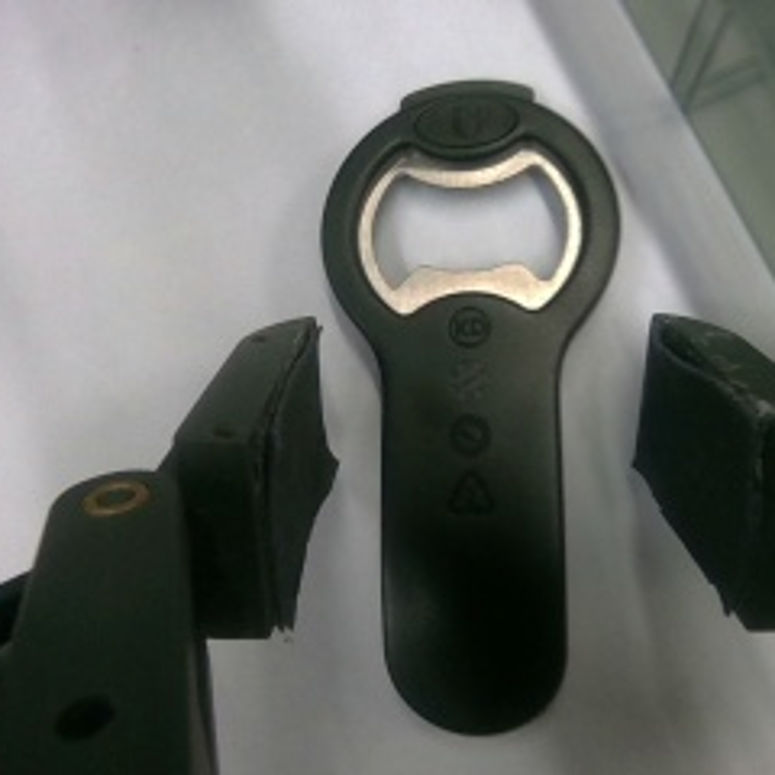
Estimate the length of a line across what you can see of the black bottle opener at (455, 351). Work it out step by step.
Actual span ≈ 9.6 cm
Opposite edges: (411, 706), (489, 81)
Apparent span = √((489 - 411)² + (706 - 81)²) = 630 px
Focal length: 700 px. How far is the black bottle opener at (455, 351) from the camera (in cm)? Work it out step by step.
Depth = focal length · actual span / apparent span = 700 · 9.6 / 630 = 10.7 cm
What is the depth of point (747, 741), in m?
0.100
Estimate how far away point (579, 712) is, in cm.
10.4
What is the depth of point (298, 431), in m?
0.087
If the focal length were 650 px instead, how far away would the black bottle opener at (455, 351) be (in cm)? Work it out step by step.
Depth = focal length · actual span / apparent span = 650 · 9.6 / 630 = 9.9 cm
